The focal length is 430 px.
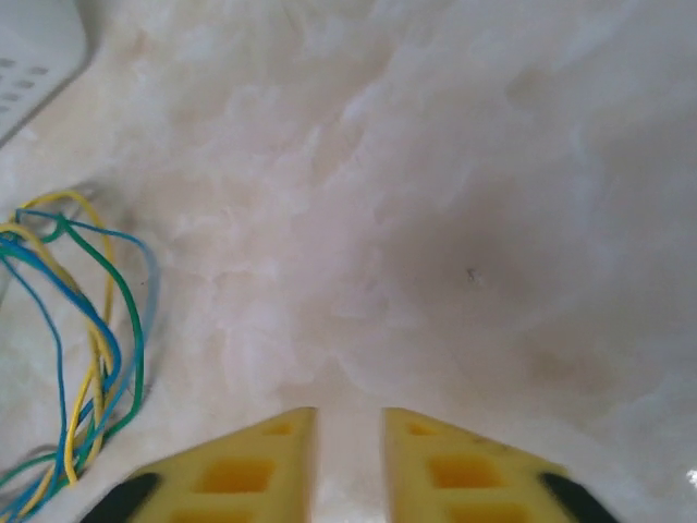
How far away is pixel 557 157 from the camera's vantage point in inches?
4.79

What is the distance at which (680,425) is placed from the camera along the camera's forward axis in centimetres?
10.9

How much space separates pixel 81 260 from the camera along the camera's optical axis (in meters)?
0.20

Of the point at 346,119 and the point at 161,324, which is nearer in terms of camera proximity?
the point at 346,119

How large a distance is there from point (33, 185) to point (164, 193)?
9.4cm

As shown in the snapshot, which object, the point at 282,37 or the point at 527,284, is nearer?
the point at 527,284

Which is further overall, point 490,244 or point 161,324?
point 161,324

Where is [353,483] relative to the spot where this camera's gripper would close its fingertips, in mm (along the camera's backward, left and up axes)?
(-52, -1, -39)

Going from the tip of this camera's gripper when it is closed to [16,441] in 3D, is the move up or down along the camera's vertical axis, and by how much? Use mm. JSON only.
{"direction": "down", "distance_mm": 57}

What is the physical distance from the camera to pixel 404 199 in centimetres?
14.0

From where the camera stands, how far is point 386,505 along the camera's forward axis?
14.0 centimetres

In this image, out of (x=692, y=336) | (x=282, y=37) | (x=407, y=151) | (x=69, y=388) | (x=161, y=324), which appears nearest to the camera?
(x=692, y=336)

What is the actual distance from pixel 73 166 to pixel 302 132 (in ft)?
0.42

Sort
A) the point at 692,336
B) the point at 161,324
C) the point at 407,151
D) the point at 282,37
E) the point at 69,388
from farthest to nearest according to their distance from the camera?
the point at 69,388, the point at 161,324, the point at 282,37, the point at 407,151, the point at 692,336

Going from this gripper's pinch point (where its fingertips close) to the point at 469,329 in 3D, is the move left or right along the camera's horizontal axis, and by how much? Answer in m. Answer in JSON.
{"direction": "right", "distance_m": 0.036}

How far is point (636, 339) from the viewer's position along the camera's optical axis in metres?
0.11

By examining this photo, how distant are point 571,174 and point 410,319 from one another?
6.4 cm

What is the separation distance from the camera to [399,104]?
141 mm

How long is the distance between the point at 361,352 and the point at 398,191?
5.5cm

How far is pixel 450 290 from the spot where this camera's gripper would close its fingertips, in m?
0.06

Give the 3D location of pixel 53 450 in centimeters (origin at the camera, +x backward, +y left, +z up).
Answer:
(-21.0, 14.6, -9.2)

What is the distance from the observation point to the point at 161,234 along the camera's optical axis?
18.3 cm

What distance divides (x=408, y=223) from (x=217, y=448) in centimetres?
9.1

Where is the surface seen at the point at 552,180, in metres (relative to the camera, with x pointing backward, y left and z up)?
(-0.122, -0.058, 0.025)

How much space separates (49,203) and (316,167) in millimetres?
153

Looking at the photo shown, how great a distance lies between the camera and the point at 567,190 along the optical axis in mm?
120

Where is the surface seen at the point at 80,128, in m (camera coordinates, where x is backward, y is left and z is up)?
(-0.206, 0.131, 0.067)
